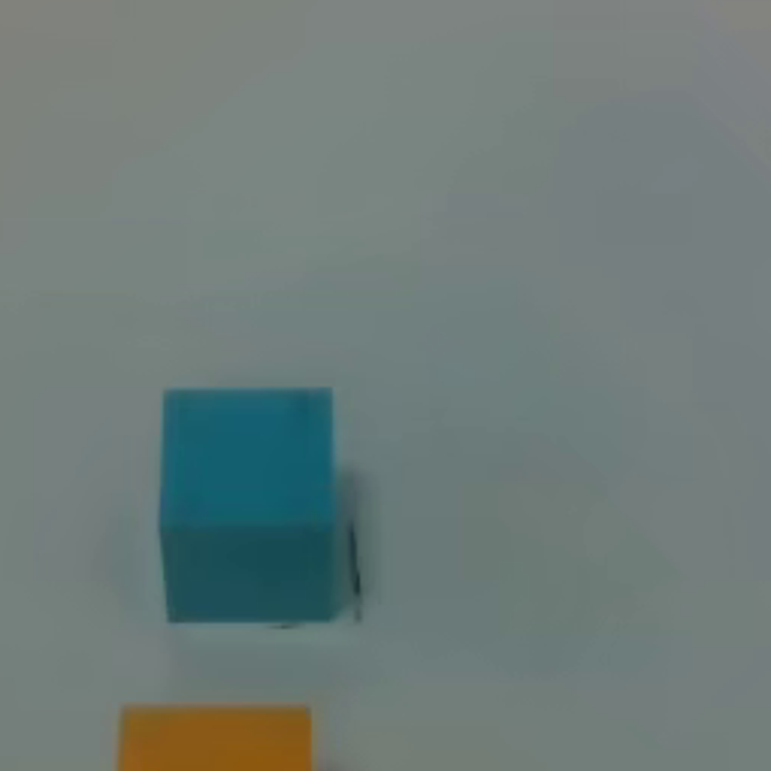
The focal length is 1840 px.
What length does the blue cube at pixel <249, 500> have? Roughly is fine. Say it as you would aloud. Five centimetres.
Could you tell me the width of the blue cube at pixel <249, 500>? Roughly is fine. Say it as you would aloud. Four centimetres.
